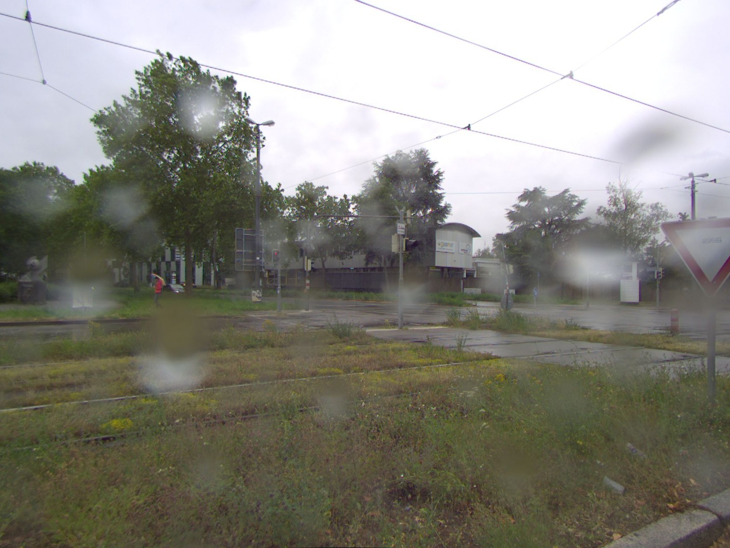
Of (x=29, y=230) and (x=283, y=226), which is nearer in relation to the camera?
(x=29, y=230)

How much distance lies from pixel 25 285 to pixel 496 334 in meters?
31.4

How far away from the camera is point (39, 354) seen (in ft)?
26.2

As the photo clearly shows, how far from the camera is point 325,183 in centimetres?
5736

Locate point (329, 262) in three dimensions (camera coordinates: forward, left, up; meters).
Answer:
(73.25, 5.94, 1.76)

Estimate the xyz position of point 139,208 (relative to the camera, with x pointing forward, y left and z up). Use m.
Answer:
(36.36, 18.63, 5.16)

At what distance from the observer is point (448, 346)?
30.6 ft

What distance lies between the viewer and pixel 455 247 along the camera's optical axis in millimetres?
62391

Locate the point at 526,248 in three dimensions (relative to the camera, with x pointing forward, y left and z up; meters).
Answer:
(51.82, -18.21, 2.81)

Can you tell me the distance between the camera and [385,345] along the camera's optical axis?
9.43 meters

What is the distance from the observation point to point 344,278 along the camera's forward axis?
233ft

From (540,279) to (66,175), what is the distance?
6727cm

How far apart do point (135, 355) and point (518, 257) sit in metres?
48.2

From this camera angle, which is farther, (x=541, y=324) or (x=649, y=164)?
(x=541, y=324)

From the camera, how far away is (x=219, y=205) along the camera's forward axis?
32.0 m

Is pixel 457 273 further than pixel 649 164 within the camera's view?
Yes

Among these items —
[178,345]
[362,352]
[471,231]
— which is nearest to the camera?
[362,352]

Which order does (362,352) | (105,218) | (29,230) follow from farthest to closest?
(29,230) → (105,218) → (362,352)

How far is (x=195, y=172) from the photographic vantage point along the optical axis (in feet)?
106

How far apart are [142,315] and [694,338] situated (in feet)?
55.5

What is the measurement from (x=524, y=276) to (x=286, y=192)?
31.3 metres

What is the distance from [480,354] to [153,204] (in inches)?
1148

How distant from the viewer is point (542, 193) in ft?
267
